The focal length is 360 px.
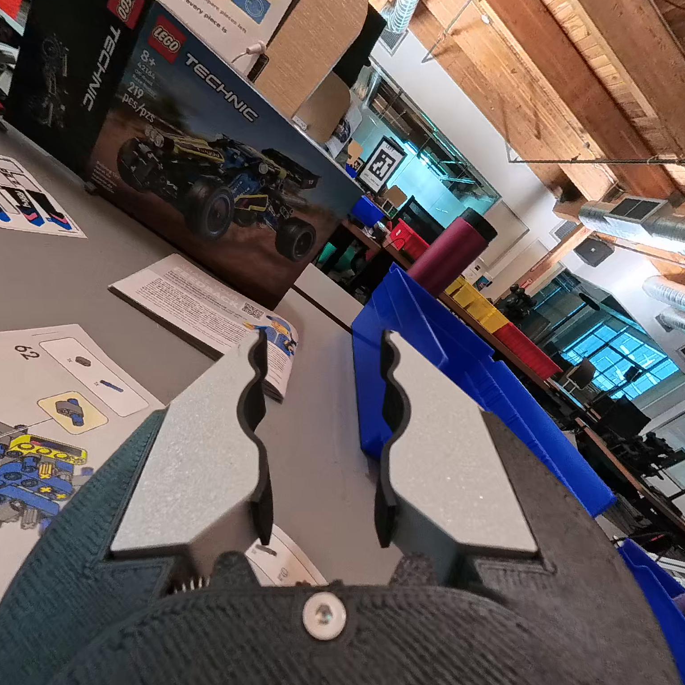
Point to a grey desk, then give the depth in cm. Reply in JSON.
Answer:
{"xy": [11, 275], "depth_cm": 18.1}

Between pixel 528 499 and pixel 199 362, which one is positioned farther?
pixel 199 362

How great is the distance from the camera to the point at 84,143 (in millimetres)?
286

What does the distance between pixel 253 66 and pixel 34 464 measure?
0.41 m

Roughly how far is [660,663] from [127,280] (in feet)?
0.92

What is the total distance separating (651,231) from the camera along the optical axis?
14.623 feet

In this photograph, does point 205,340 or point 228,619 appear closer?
point 228,619

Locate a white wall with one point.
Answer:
[513, 196]

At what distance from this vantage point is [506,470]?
7.6cm

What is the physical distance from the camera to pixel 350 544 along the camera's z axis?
0.20 m

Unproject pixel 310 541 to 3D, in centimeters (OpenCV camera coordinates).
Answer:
(-1.7, 10.8, 18.5)

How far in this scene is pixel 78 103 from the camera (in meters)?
0.28

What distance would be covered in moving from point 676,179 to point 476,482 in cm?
656.9

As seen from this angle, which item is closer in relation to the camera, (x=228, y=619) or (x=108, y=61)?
(x=228, y=619)

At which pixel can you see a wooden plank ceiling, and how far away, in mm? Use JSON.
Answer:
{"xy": [545, 52], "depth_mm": 4453}

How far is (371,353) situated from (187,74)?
0.28 m

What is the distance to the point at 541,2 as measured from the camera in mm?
4271

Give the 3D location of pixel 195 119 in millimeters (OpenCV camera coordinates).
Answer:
(-114, -169, 283)

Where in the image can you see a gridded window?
(610, 354)

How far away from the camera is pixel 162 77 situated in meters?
0.27

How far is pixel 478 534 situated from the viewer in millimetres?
63
